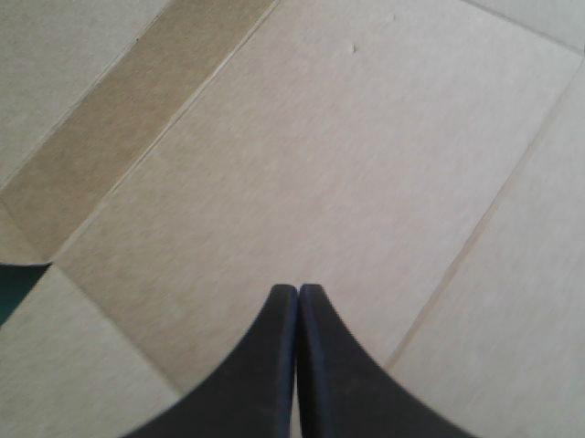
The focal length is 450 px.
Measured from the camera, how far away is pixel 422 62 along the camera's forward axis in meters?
0.32

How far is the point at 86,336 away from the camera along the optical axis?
0.869 feet

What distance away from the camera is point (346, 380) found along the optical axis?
0.07m

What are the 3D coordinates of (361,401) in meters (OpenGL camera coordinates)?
(0.011, -0.031, -0.069)

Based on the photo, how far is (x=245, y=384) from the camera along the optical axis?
73 millimetres

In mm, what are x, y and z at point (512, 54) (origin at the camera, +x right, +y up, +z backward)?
(148, 96, -305)

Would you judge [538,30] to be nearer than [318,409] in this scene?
No

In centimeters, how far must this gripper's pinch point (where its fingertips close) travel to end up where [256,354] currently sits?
4.0

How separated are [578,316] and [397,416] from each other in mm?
204

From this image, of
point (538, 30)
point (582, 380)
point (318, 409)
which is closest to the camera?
point (318, 409)

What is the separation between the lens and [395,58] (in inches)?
12.66

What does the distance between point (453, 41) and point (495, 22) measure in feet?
0.10

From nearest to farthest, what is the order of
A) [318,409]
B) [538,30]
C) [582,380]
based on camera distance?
[318,409] → [582,380] → [538,30]

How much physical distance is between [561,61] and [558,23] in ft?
0.11

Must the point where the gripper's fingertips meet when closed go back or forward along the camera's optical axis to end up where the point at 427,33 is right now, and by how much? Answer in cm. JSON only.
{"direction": "forward", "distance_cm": 20.4}

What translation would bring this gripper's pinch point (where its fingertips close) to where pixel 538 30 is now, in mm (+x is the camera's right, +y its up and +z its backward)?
(165, 145, -185)

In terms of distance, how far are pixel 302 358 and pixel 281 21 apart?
31.2 cm

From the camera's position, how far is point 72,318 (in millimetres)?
271

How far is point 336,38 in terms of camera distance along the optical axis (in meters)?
0.34

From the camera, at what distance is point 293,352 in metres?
0.10

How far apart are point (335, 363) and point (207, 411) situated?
2.6 centimetres

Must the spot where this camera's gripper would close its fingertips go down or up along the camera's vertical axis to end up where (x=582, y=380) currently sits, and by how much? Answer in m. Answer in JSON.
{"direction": "down", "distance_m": 0.053}

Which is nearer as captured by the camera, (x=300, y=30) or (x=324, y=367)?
(x=324, y=367)

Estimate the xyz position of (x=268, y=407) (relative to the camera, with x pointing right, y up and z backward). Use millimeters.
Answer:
(-3, -31, -66)

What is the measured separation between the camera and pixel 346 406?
0.07 m
